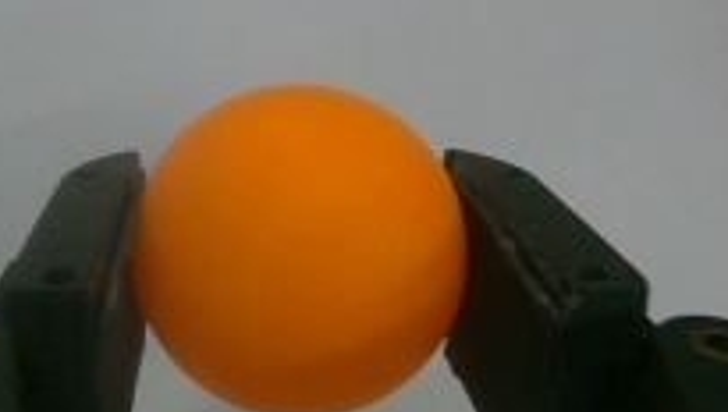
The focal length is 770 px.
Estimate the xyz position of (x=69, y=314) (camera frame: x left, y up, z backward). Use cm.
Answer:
(2.7, -1.0, -6.9)

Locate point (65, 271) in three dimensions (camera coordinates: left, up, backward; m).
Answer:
(0.029, -0.006, -0.071)

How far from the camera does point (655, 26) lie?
0.32 metres

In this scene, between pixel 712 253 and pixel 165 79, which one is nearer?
pixel 165 79

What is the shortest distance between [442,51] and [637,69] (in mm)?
79

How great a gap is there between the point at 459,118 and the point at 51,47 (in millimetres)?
128

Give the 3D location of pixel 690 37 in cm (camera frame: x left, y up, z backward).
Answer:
(-12.3, 6.6, -32.2)

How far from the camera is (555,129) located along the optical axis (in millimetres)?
267

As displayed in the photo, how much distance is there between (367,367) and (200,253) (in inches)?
0.76

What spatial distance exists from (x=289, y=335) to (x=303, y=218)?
0.43 inches

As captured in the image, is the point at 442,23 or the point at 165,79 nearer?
the point at 165,79

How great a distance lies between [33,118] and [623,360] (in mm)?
168

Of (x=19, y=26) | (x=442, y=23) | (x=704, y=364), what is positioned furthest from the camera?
(x=442, y=23)

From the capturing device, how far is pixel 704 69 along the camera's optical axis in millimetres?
314

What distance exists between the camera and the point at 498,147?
0.25 metres

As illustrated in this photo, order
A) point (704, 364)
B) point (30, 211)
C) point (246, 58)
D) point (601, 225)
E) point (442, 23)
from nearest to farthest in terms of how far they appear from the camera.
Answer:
point (704, 364), point (30, 211), point (246, 58), point (601, 225), point (442, 23)

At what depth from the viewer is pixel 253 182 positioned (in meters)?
0.07

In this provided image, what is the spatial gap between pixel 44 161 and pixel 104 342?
0.426 feet

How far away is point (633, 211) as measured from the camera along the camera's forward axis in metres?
0.26

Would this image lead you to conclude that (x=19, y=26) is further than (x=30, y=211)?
Yes

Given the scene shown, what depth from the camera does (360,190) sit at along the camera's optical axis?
0.07 metres

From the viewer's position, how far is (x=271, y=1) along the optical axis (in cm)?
24.8

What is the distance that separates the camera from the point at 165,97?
0.697 feet
